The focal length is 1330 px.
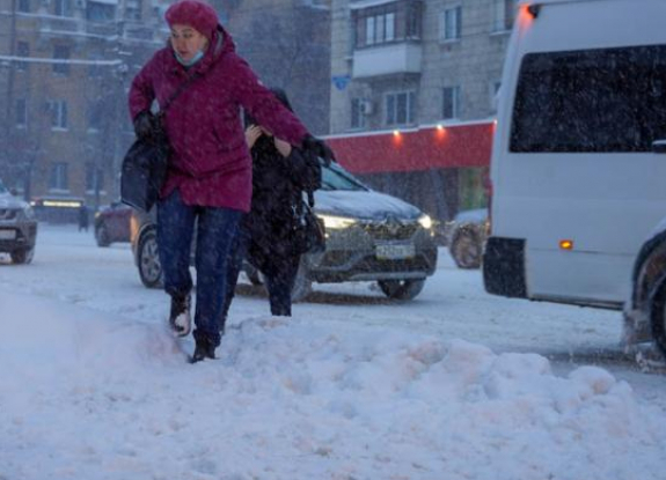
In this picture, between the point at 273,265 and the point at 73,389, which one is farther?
the point at 273,265

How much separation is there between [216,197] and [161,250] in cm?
44

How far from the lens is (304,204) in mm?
7925

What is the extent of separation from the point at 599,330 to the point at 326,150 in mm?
5600

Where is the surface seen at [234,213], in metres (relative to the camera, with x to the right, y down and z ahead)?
(-0.48, -0.13, 6.53)

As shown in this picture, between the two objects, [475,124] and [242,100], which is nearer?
[242,100]

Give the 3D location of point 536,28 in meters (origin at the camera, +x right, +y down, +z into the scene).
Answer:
(1.42, -1.48, 9.30)

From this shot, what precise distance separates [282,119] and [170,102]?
21.8 inches

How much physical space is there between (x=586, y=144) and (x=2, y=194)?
555 inches

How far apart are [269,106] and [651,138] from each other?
10.3 feet

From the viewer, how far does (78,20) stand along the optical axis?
2720 inches

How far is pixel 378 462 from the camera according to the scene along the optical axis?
4.80m

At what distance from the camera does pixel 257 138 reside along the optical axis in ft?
25.0

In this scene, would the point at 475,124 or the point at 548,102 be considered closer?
the point at 548,102

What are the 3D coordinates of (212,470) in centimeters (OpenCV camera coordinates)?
(-42, 80, 464)

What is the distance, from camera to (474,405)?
5.44 metres

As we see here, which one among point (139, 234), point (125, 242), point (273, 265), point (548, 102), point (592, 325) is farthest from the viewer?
point (125, 242)

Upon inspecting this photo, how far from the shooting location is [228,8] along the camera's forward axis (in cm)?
7261

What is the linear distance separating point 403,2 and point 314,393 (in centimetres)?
3949

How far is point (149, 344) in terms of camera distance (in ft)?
21.1

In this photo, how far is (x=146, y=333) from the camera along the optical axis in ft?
21.4

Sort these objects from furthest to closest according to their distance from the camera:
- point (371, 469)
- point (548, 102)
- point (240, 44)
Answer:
1. point (240, 44)
2. point (548, 102)
3. point (371, 469)

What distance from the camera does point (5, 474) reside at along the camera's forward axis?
4473 mm
